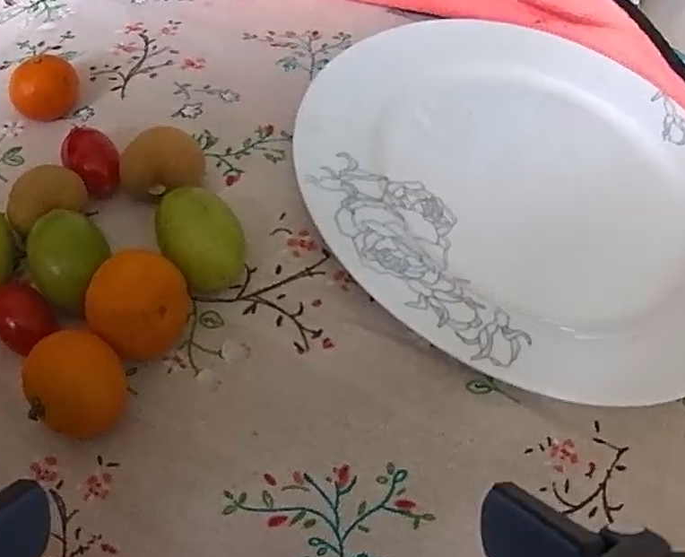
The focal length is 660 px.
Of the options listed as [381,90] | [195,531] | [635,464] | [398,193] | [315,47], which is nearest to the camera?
[195,531]

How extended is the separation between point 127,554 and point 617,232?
0.211m

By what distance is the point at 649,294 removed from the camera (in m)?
0.234

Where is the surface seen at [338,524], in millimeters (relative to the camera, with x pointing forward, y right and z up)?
(178, 0, -68)

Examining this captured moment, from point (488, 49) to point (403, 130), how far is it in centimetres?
7.6

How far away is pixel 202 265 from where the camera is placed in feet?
0.668

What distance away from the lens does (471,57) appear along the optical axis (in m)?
0.298

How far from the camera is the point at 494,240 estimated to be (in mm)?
240

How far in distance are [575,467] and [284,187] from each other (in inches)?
5.55

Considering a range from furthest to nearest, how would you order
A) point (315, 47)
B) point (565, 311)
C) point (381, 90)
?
point (315, 47) → point (381, 90) → point (565, 311)

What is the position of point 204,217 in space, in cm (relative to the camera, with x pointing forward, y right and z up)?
(20.6, -4.3, 1.9)

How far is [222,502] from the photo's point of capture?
0.178 meters

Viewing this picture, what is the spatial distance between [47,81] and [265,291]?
12.8cm

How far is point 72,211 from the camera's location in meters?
0.205

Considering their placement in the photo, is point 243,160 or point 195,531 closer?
point 195,531

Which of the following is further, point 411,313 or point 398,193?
point 398,193

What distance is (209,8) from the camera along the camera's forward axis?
31.6 cm

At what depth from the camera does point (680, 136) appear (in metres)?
0.284

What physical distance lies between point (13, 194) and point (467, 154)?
17.4 centimetres

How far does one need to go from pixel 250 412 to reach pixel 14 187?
11.5 centimetres

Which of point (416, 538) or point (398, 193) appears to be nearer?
point (416, 538)

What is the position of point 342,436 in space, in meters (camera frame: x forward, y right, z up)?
(0.193, 0.001, -0.046)

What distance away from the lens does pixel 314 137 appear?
0.808 feet
